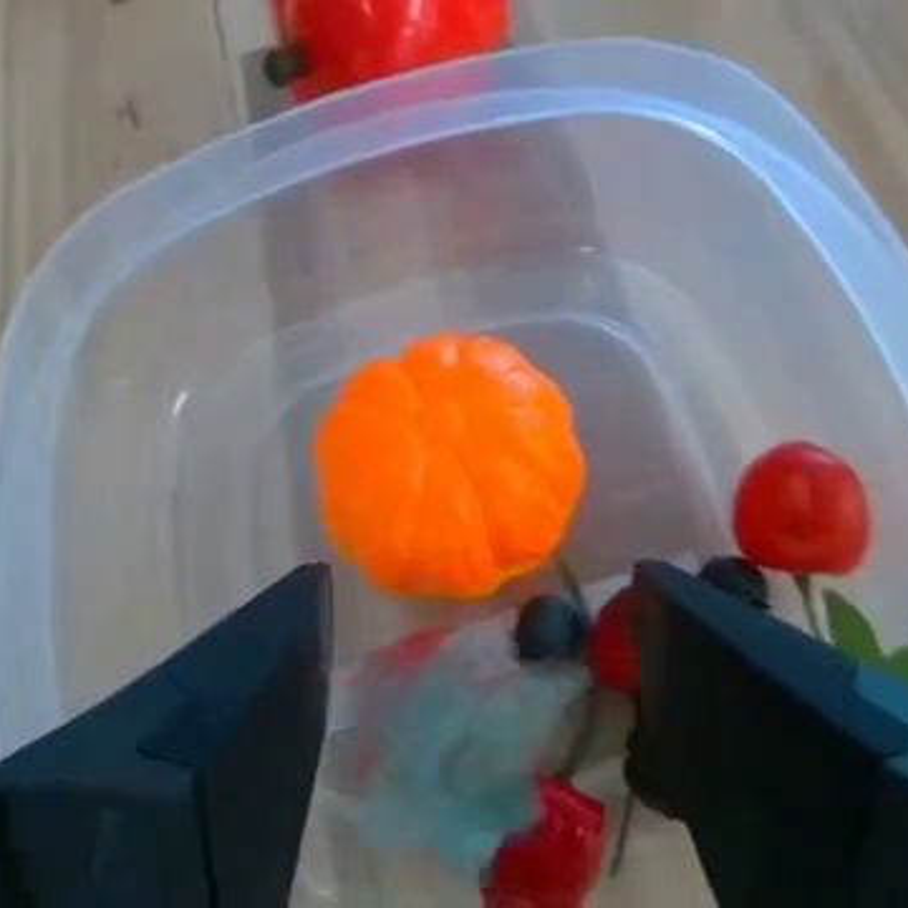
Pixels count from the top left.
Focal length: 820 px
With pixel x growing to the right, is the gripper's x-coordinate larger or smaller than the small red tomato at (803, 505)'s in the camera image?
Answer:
smaller
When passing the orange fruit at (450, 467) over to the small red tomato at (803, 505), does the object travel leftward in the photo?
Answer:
no
